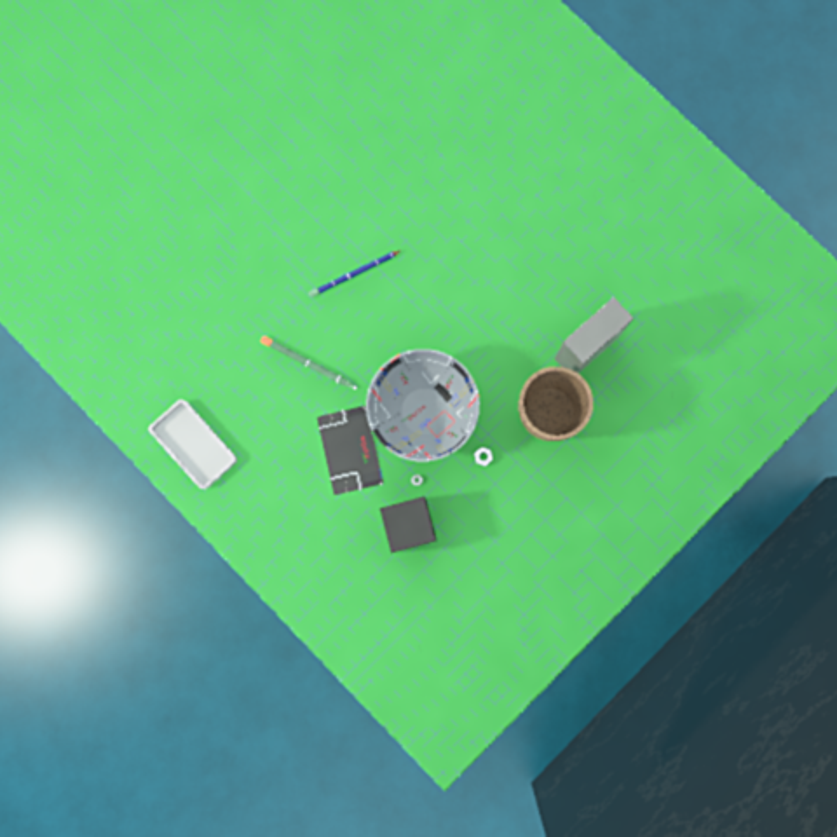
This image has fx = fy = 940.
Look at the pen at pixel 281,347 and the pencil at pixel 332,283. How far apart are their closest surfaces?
6 cm

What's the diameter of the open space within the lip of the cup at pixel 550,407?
6 cm

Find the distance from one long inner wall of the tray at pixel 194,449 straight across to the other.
4 cm

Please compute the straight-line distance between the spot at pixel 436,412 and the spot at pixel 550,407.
12 cm

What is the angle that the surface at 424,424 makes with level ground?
2 degrees

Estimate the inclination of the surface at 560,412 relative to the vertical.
90 degrees

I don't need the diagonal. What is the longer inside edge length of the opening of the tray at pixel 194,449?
8 cm

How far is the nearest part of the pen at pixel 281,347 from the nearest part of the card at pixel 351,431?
2 cm

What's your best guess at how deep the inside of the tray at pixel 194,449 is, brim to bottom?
1 cm

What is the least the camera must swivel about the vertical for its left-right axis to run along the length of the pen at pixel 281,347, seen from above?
28 degrees

